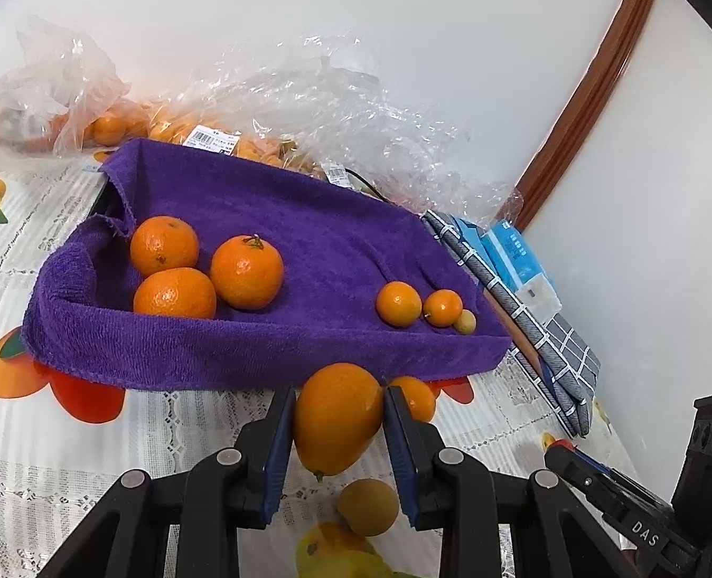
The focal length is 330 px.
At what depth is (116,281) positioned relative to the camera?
0.459 feet

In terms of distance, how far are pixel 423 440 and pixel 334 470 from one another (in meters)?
0.04

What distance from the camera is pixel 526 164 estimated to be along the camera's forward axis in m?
0.65

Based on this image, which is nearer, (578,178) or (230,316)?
(230,316)

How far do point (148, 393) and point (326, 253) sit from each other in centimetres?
19.3

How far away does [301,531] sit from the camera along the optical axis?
0.11 metres

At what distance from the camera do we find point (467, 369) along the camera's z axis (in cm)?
24.6

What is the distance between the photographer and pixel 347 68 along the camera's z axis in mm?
396

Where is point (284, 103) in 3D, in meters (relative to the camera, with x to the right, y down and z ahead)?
(-0.090, -0.248, 0.373)

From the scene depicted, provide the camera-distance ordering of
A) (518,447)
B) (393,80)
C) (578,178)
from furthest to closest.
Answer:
1. (578,178)
2. (393,80)
3. (518,447)

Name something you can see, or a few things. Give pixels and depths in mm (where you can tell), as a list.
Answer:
- tiny pale fruit (465, 323): 281 mm
- purple terry-cloth-lined tray (290, 242): 266 mm
- fruit-print lace worktop (0, 474)
- round yellow-brown fruit (367, 506): 112 mm
- big oval orange fruit (339, 416): 99 mm

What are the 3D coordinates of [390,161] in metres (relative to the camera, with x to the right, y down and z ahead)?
(0.055, -0.198, 0.476)

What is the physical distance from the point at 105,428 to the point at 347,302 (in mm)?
182

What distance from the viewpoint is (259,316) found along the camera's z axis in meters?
0.18

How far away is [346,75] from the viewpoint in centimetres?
39.9

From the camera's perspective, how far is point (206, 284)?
13.8 cm

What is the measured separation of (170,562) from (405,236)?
0.36 metres

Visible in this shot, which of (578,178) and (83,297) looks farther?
(578,178)
